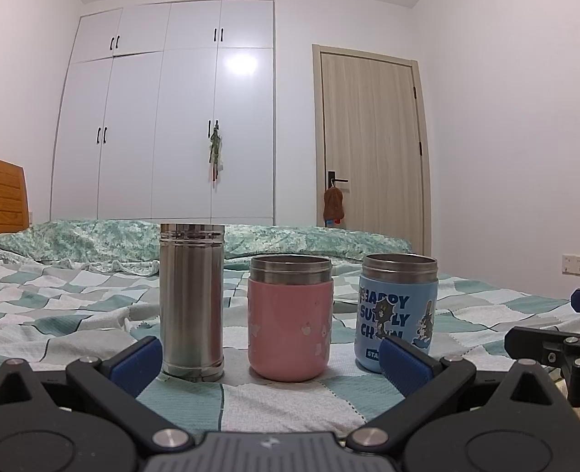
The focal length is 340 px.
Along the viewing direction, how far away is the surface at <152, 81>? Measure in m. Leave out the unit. 2.25
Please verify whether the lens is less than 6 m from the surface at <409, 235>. Yep
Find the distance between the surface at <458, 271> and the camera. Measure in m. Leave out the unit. 2.21
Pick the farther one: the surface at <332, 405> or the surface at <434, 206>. surface at <434, 206>
